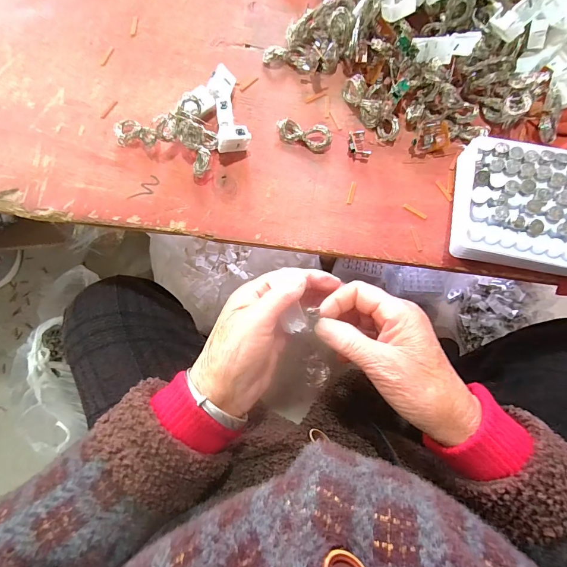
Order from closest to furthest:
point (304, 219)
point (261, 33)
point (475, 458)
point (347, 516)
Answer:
point (347, 516)
point (475, 458)
point (304, 219)
point (261, 33)

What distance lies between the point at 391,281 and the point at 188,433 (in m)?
0.616

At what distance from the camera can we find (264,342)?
0.238 m

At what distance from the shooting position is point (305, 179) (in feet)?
0.989

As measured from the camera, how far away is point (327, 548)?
137 mm

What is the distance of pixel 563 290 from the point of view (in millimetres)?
286

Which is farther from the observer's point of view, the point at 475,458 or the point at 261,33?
the point at 261,33

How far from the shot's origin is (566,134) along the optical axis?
304 millimetres

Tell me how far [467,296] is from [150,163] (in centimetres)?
70.4

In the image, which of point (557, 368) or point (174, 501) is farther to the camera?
point (557, 368)

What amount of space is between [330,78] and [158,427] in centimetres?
33.3

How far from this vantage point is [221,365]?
227mm

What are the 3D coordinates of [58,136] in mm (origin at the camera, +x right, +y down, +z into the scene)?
(-210, -137, 314)

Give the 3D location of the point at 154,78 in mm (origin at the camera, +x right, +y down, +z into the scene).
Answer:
(-126, -200, 328)

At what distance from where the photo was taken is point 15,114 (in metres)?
0.320

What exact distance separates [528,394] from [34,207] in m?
0.526

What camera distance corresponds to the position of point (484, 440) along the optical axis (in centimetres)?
21.2

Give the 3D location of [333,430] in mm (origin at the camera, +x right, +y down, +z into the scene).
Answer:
(47, 138, 318)

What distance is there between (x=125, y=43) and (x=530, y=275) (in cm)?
44.0

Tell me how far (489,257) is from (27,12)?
51.2cm

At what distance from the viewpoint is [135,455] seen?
0.702ft

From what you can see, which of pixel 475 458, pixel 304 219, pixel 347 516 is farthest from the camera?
pixel 304 219

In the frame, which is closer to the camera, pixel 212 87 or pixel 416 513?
pixel 416 513
